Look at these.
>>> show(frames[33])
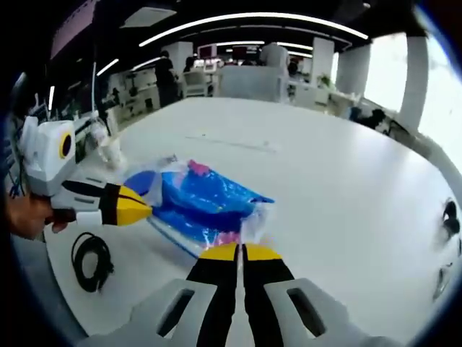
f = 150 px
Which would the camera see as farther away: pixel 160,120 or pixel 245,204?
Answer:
It's pixel 160,120.
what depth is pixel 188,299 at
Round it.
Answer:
5 cm or so.
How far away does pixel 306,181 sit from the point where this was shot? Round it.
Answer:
Maybe 30 cm.
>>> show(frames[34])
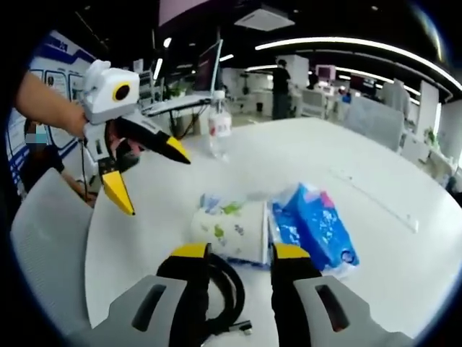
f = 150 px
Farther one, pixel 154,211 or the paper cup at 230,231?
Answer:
Pixel 154,211, it's more distant.
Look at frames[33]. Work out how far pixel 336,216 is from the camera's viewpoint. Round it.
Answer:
It's 23 cm away.
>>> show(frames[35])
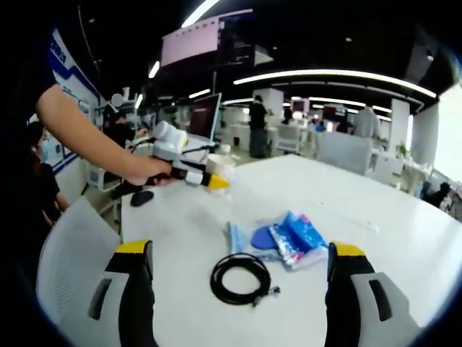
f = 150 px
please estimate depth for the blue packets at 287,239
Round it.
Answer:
Roughly 31 cm from the viewpoint.
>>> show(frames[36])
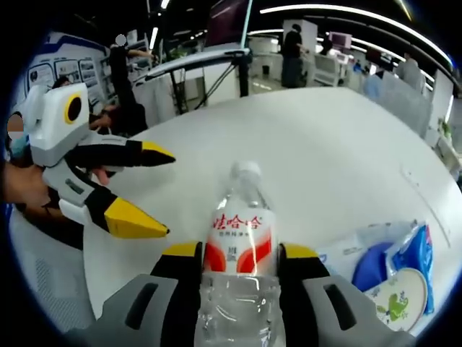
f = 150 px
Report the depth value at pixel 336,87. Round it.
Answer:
58 cm or so.
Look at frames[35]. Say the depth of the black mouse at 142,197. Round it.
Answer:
Estimated at 48 cm.
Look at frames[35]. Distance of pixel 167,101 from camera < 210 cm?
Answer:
no
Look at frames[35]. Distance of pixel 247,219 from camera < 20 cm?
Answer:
no
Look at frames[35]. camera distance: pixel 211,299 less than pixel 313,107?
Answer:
yes
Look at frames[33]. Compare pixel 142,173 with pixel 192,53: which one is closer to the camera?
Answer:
pixel 142,173
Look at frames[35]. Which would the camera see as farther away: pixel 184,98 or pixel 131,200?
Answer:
My answer is pixel 184,98.
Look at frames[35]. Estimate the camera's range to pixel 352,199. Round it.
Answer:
The camera is 50 cm from pixel 352,199.
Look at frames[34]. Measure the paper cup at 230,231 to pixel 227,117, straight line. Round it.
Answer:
I'd say 29 cm.
